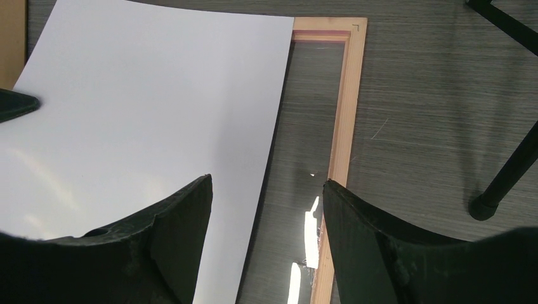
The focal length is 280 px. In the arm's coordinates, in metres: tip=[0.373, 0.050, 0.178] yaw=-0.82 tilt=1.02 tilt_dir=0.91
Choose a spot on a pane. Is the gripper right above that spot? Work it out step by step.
Pane: at (295, 174)
Spot straight below the gripper: (304, 184)
Error right in the picture ≈ -0.010 m
Error up in the picture ≈ 0.010 m
Picture right, in the arm's axes = (cos(yaw), sin(yaw)) = (cos(-0.82), sin(-0.82)) = (0.682, -0.731)
Picture up, in the arm's axes = (-sin(yaw), cos(yaw)) = (0.731, 0.682)
Move = error right × picture right + error up × picture up = -0.010 × (0.682, -0.731) + 0.010 × (0.731, 0.682) = (0.000, 0.014) m
Goal = tip + move = (0.373, 0.050) + (0.000, 0.014) = (0.373, 0.064) m
Distance to move = √(0.000² + 0.014²) = 0.014 m
Lined up (within 0.02 m)? 0.014 < 0.02, so yes
